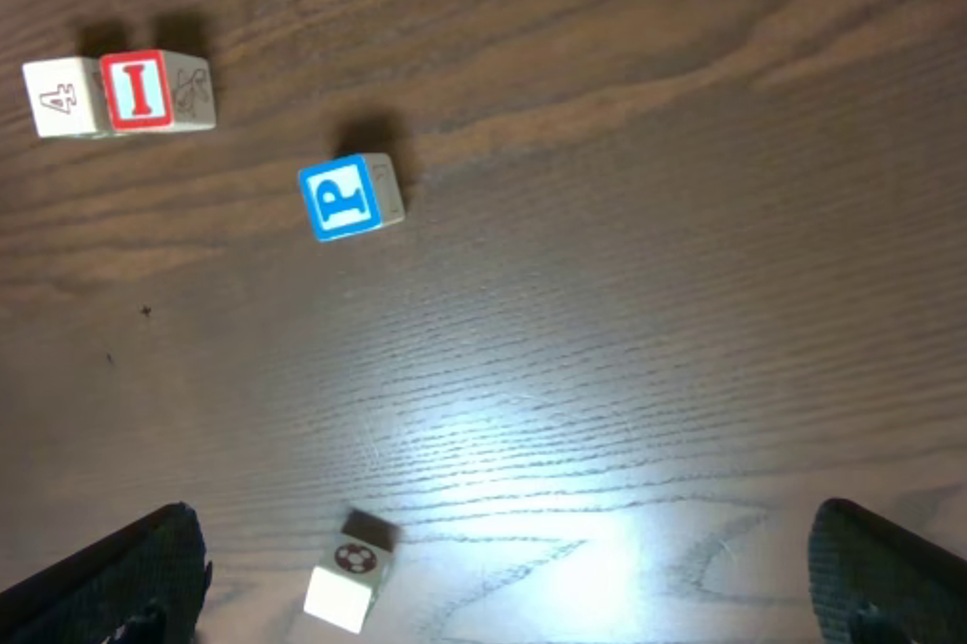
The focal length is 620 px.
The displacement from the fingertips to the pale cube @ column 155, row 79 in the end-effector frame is 14 centimeters left, 6 centimeters up and 19 centimeters forward.
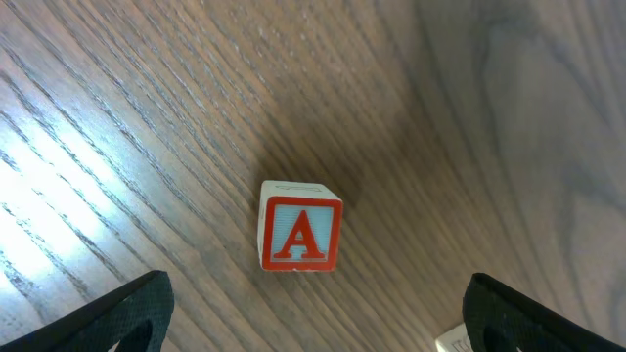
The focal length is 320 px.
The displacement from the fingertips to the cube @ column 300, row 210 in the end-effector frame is 0 centimeters left, 1 centimeter up and 3 centimeters forward.
